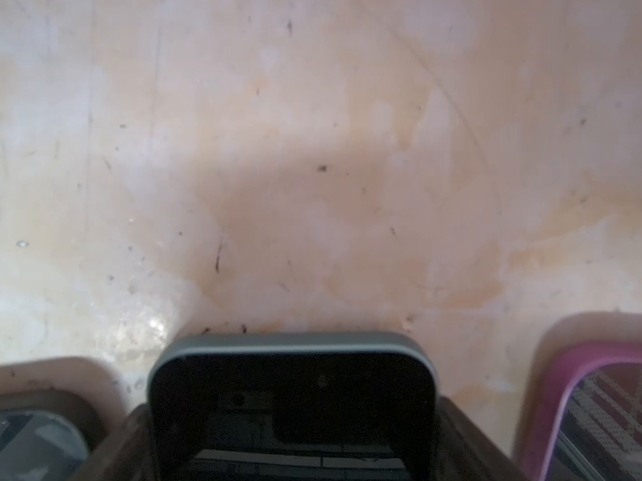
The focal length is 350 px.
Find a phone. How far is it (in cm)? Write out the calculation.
Location: (291, 421)
Opposite edges: (154, 441), (432, 441)
Apparent span = 432 - 154 = 278 px
Real span ~ 7.0 cm
Depth = focal length * real span / apparent span = 350 * 7.0 / 278 = 8.8 cm
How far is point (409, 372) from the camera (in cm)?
8.3
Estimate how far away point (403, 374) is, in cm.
8.3
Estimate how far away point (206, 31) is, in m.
0.078
